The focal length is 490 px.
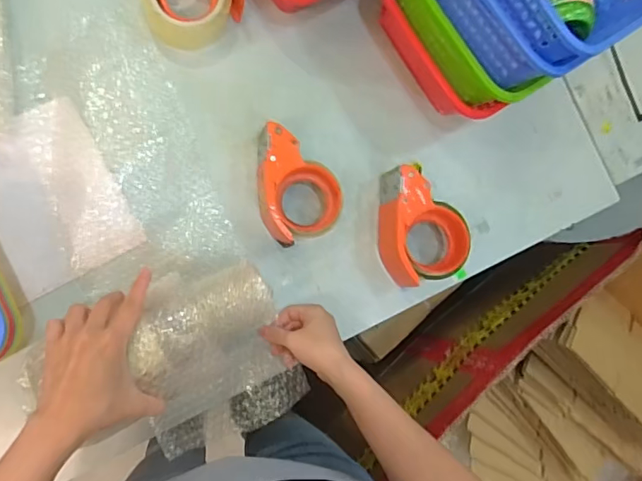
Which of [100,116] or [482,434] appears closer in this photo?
[100,116]

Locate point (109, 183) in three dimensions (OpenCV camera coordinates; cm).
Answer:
(-25.2, -6.7, 55.1)

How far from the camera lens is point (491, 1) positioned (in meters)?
0.529

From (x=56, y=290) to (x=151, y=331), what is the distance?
18.1cm

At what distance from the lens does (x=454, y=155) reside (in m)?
0.692

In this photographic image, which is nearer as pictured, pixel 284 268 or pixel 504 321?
pixel 284 268

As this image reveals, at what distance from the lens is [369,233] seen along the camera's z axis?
648mm

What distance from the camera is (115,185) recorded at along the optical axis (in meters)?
0.552

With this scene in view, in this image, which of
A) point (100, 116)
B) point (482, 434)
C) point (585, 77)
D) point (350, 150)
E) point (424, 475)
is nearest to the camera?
point (424, 475)

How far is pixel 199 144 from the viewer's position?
590 millimetres

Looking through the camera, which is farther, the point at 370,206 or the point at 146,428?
the point at 370,206

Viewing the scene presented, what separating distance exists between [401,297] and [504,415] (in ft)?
1.170

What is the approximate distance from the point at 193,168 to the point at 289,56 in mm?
199

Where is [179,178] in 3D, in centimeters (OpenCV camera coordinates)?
(-17.5, -7.4, 57.8)

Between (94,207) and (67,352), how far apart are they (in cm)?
21.4

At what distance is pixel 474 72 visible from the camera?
1.938ft

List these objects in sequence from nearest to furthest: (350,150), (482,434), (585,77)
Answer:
(350,150) < (585,77) < (482,434)

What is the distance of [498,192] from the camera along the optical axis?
2.311ft

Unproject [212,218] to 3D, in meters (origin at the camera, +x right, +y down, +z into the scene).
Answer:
(-0.138, -0.027, 0.594)

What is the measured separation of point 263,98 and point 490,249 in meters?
0.360

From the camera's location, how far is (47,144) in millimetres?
557

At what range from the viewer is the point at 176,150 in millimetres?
576

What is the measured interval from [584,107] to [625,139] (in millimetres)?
75
